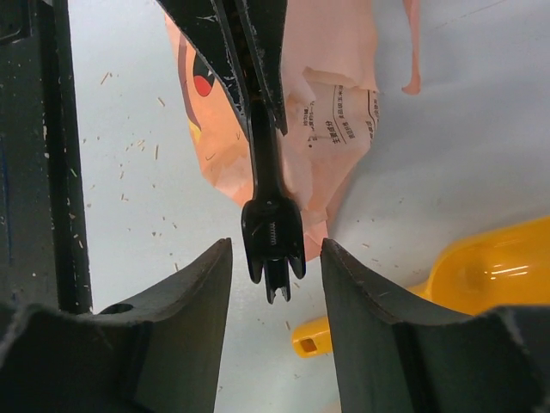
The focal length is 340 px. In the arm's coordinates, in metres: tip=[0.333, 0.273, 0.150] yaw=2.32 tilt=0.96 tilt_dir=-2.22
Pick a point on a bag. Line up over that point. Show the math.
Bag: pixel (329, 42)
Going straight down, the gripper lands at: (272, 244)
Offset right in the image: about 0.024 m
Offset up in the image: about 0.106 m
Image right, in the arm's axes = (cos(yaw), sin(yaw)) = (cos(2.32), sin(2.32)) = (-0.681, 0.732)
Image up, in the arm's axes = (-sin(yaw), cos(yaw)) = (-0.732, -0.681)
Move = offset right * image right + offset up * image up = 0.024 * (-0.681, 0.732) + 0.106 * (-0.732, -0.681) = (-0.094, -0.055) m
Target = tip + move = (0.333, 0.273) + (-0.094, -0.055) = (0.239, 0.218) m
Length of the move = sqrt((-0.094)^2 + (-0.055)^2) = 0.109 m
Lined up before moving (within 0.02 m)? 0.109 >= 0.02, so no
